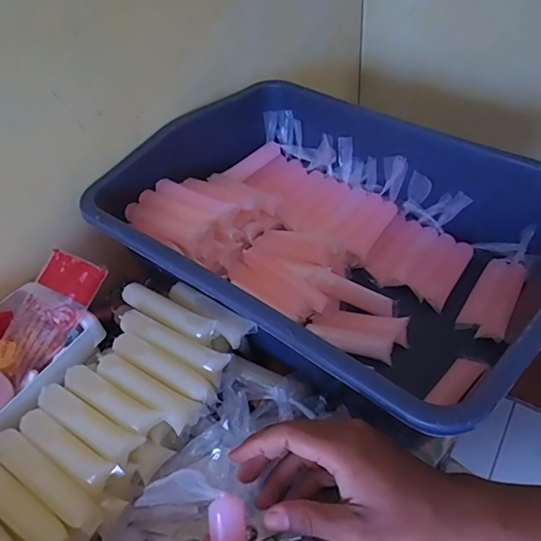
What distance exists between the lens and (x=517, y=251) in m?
0.566

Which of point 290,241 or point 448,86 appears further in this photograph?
point 448,86

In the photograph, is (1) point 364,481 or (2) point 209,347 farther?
(2) point 209,347

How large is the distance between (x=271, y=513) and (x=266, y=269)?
0.989 ft

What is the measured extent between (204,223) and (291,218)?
0.442 feet

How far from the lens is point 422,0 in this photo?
0.798 m

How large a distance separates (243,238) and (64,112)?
9.77 inches

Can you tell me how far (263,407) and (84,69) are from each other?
0.406m

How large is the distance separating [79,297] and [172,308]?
0.094 m

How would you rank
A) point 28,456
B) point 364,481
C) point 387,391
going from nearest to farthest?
point 364,481 → point 387,391 → point 28,456

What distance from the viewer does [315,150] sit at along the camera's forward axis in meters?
0.685

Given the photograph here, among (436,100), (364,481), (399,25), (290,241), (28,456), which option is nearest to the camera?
(364,481)

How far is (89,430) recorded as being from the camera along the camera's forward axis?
41.6cm

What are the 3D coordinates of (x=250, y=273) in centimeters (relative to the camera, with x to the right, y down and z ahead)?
(-2.4, 0.4, 56.8)

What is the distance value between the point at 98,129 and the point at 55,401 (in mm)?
301

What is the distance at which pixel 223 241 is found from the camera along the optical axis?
0.576 meters

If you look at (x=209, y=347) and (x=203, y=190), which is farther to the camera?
(x=203, y=190)

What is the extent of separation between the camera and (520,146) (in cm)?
95.8

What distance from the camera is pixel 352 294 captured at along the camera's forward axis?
55.7 cm

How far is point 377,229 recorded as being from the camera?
2.010ft

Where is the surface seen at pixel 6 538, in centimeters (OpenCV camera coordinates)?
(-20.2, 20.5, 36.3)

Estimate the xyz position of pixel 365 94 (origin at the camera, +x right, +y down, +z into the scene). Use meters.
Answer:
(0.231, -0.429, 1.131)

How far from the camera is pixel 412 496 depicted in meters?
0.299
